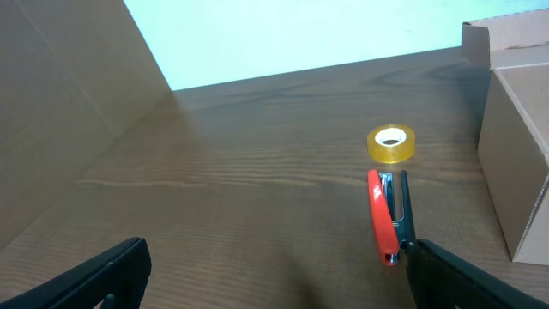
(1) Give the depth of the tape roll relative to the camera. Use inches.
Solution: Around 13.5 inches.
(2) Does the tape roll measure wider than 1 inch across? (Y/N)
Solution: Y
